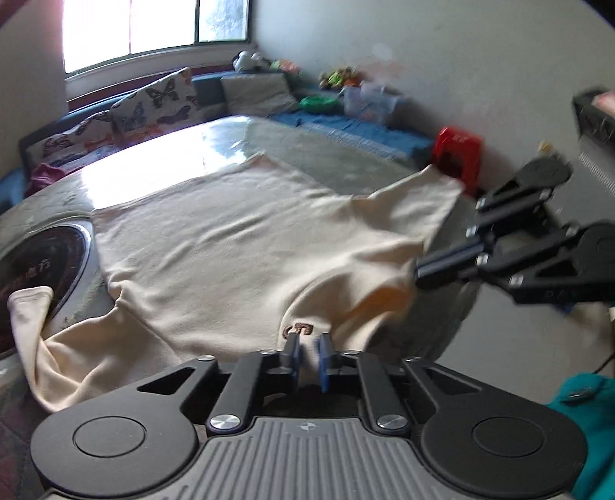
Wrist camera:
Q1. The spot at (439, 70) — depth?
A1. Estimated at 59.2 inches.

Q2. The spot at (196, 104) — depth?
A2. Estimated at 64.2 inches.

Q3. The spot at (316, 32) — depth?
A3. Estimated at 75.3 inches.

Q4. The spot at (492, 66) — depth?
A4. Estimated at 48.4 inches.

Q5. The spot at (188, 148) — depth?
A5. Estimated at 19.9 inches.

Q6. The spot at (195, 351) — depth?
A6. Estimated at 7.2 inches.

